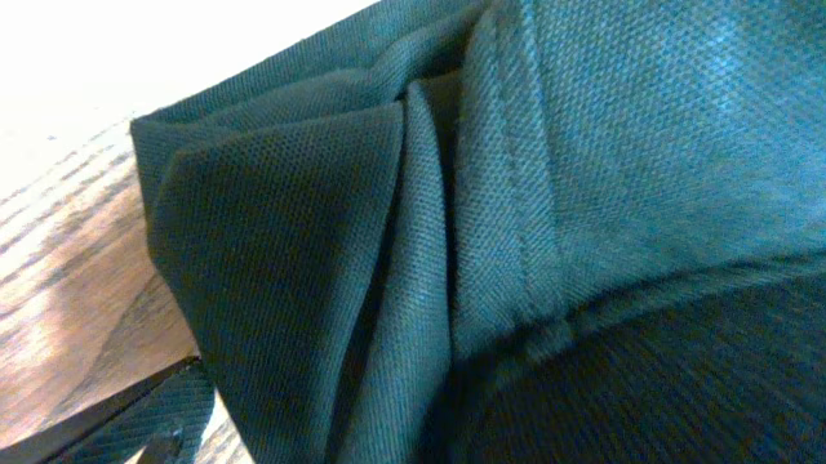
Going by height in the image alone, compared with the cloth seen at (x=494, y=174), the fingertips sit lower.
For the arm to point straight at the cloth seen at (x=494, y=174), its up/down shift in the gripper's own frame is 5.1 centimeters up.
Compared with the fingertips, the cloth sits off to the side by 1.4 centimeters to the right.
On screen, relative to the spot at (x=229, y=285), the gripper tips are lower.
